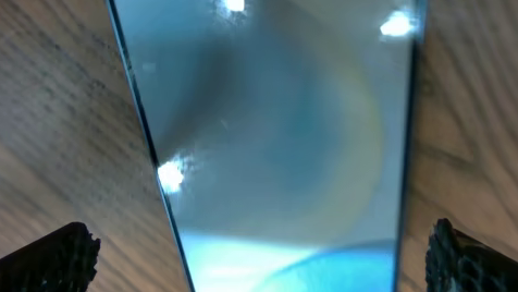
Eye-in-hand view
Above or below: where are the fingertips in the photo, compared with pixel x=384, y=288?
above
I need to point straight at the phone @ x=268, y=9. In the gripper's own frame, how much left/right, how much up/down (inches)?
0.1 in right, 2.3 in up
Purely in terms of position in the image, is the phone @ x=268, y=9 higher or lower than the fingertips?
higher
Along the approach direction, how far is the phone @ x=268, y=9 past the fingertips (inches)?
0.7 in
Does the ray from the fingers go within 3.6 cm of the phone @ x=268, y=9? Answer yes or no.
no
